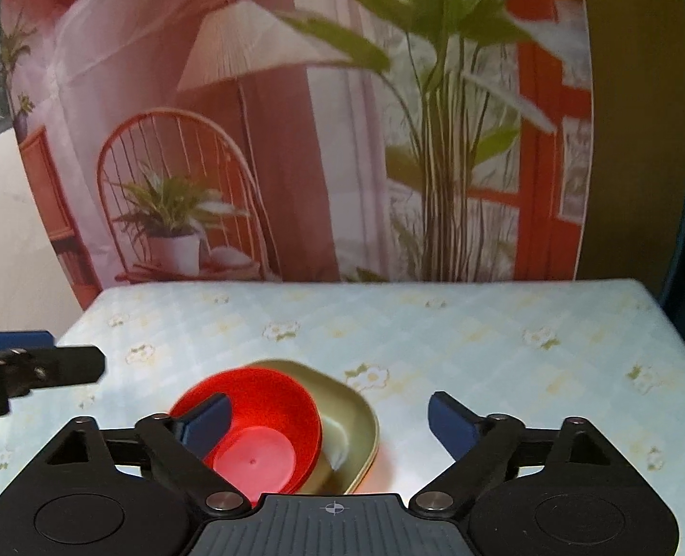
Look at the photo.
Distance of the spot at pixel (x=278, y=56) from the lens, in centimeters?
approx. 43.1 cm

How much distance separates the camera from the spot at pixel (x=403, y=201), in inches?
approx. 20.0 in

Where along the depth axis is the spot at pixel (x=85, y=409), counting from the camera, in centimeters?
approx. 33.8 cm

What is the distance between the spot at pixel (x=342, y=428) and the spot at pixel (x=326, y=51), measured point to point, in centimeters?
approx. 45.4 cm

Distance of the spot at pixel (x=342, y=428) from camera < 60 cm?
yes

